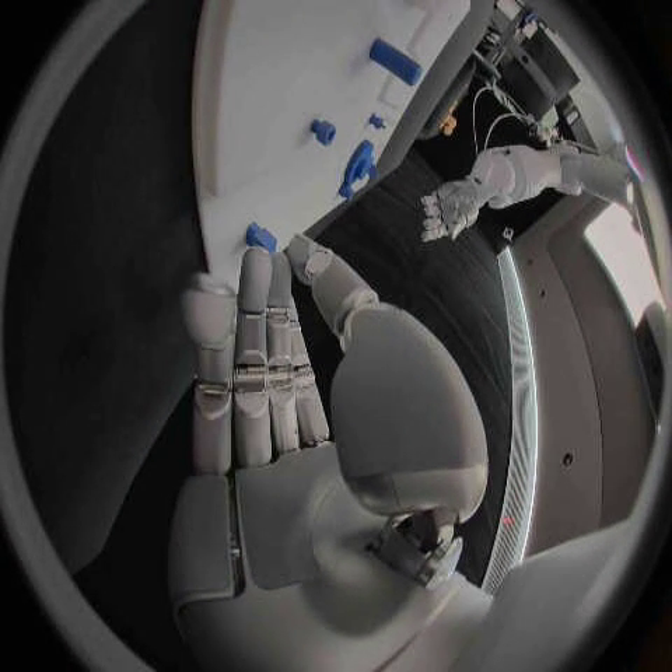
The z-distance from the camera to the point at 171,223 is 8 centimeters.
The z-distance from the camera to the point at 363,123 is 18 centimeters.
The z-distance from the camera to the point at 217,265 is 14 centimeters.
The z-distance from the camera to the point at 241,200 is 12 centimeters.
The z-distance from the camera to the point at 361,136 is 21 centimeters.
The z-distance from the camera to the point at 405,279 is 105 centimeters.
